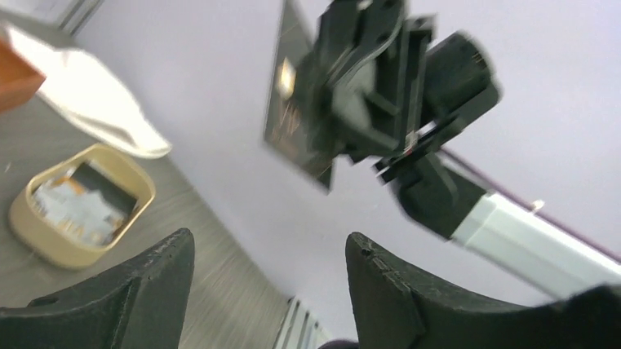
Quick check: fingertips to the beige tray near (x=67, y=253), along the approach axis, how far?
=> 3.7 inches
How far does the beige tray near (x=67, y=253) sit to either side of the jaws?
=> Left: 7.8 inches
